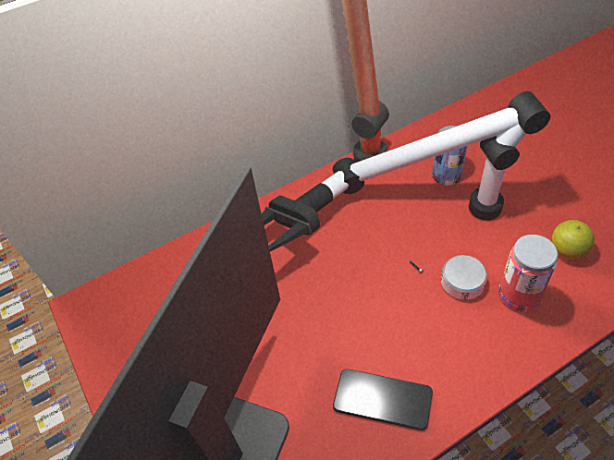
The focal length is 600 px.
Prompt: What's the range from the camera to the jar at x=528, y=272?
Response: 995 millimetres.

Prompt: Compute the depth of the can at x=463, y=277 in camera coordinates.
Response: It's about 1108 millimetres away.

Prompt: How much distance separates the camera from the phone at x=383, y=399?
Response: Depth: 1006 millimetres.

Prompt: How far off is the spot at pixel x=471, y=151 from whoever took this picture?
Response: 1354 millimetres from the camera.

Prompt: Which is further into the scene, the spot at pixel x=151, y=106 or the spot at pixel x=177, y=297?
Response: That's the spot at pixel x=151, y=106.

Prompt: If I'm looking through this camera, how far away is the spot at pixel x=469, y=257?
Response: Maybe 1135 millimetres.

